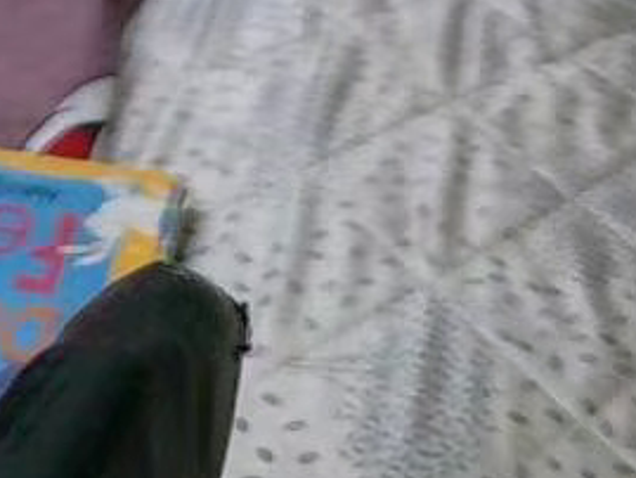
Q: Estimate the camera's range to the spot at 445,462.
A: The spot at 445,462 sits 38.6 centimeters from the camera.
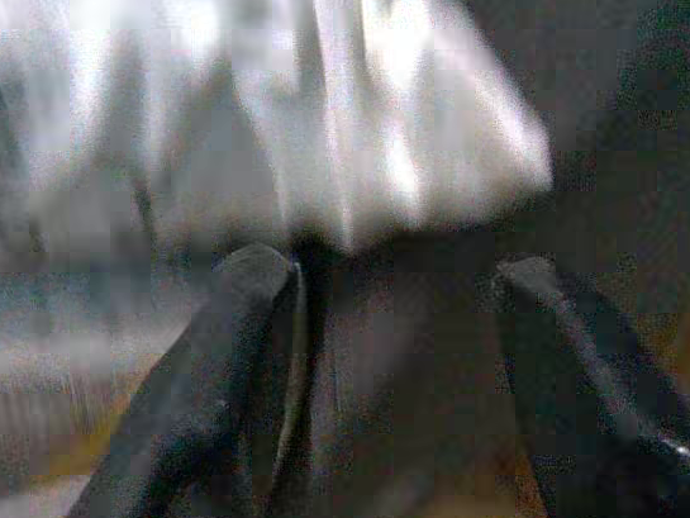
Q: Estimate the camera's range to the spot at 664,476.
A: The spot at 664,476 sits 5.6 centimeters from the camera.
